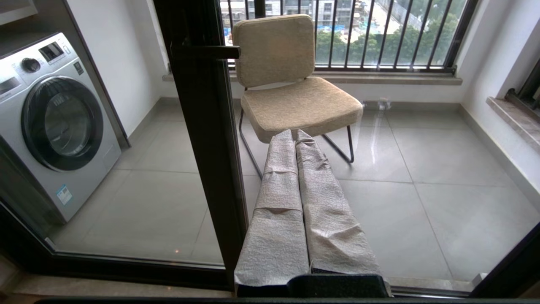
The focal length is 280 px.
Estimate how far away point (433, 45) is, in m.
1.928
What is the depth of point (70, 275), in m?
1.215
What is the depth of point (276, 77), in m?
1.741
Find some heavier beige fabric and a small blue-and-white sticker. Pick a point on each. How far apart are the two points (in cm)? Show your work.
Heavier beige fabric: pixel (272, 38), depth ≈ 161.5 cm
Small blue-and-white sticker: pixel (64, 195), depth ≈ 138.9 cm
Difference in the image plane ≈ 138.8 cm
Depth difference = 161.5 − 138.9 = 22.6 cm
Total distance = √(difference in the image plane² + depth difference²) = √(138.8² + 22.6²) = 140.6 cm
